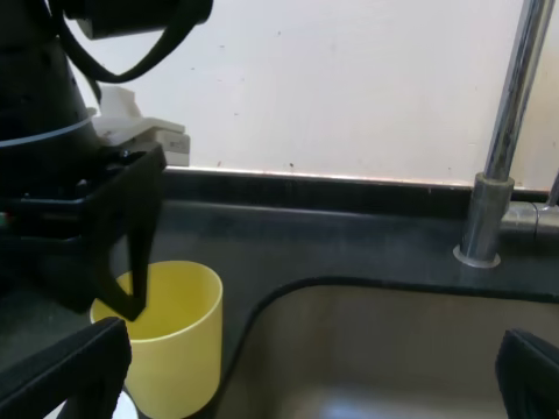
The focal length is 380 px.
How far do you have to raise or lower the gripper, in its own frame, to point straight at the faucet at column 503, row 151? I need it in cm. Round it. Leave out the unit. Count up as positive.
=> -5
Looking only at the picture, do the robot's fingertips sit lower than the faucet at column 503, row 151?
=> Yes
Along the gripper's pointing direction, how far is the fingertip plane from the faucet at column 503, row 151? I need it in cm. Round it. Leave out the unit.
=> 28
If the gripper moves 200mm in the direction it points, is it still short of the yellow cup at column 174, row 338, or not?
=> No
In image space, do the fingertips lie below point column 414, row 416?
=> No
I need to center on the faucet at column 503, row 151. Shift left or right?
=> right
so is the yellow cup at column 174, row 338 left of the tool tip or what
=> Yes
